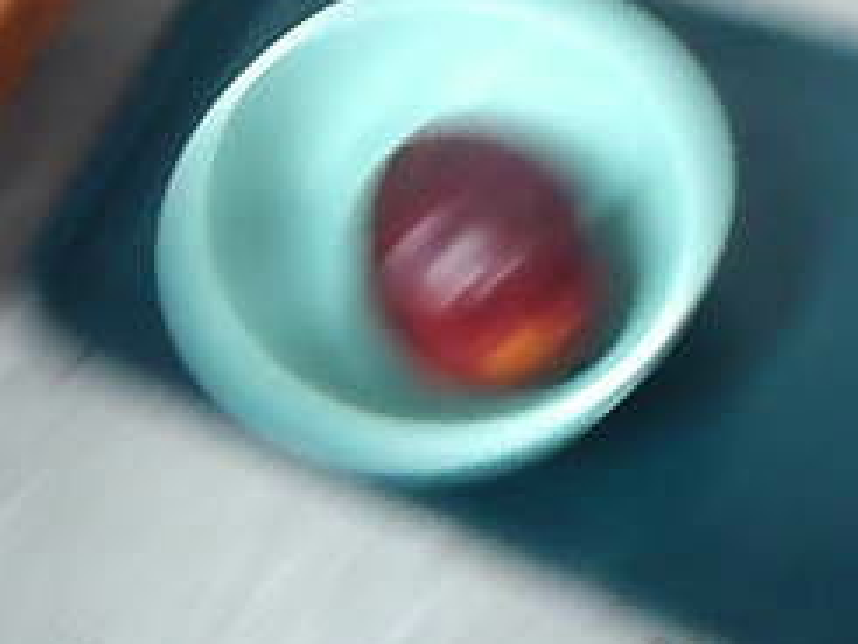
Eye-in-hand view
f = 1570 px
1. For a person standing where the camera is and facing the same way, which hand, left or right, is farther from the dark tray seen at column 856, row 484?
left
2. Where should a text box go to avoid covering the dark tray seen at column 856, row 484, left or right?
left
